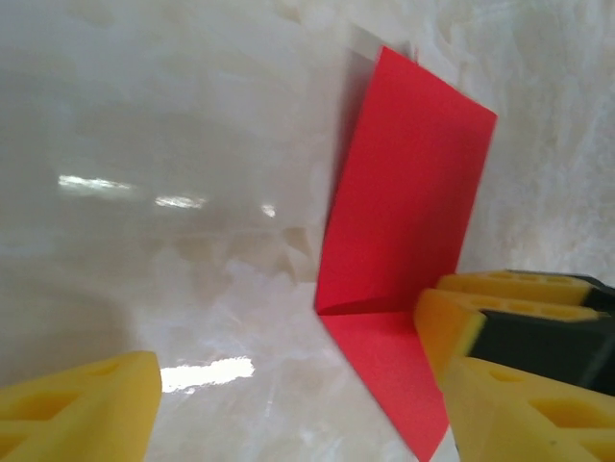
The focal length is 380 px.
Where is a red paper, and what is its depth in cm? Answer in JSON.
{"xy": [408, 183], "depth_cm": 16.1}
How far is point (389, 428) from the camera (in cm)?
18.9
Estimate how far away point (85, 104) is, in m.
0.085
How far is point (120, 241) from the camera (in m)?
0.095
